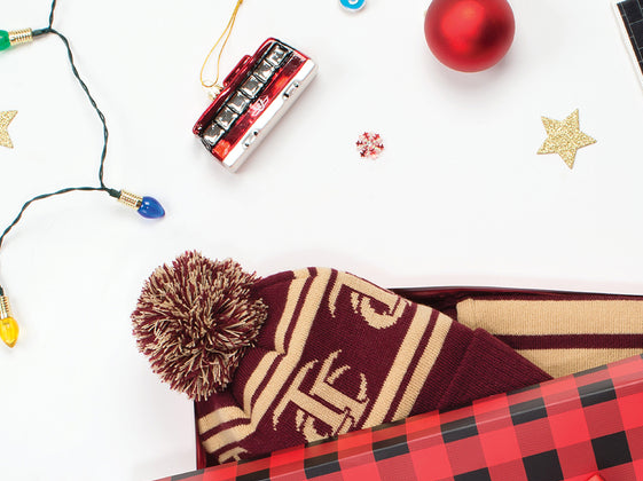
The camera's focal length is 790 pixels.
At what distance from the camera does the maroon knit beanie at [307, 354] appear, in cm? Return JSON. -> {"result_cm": 51.5}
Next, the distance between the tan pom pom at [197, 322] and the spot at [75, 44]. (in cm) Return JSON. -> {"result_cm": 24.6}
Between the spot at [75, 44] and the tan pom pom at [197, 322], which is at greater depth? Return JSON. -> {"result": "spot at [75, 44]"}
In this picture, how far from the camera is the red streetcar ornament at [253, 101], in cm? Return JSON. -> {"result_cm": 55.6}
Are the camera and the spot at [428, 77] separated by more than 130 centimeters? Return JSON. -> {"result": false}
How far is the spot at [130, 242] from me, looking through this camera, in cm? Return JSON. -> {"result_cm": 56.8}
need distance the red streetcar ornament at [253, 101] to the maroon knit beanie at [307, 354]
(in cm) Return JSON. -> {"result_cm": 18.2}
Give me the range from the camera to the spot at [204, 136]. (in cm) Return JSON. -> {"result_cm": 55.3}
